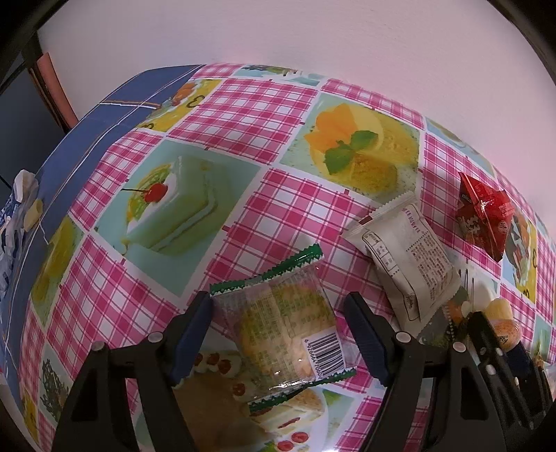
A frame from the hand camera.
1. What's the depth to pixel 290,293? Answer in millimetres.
98 mm
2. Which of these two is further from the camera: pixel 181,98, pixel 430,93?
pixel 181,98
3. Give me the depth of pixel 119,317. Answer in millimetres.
112 mm
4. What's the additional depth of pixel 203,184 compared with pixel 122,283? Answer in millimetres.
33 mm
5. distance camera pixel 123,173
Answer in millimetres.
164 mm
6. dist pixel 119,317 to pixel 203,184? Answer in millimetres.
119 mm
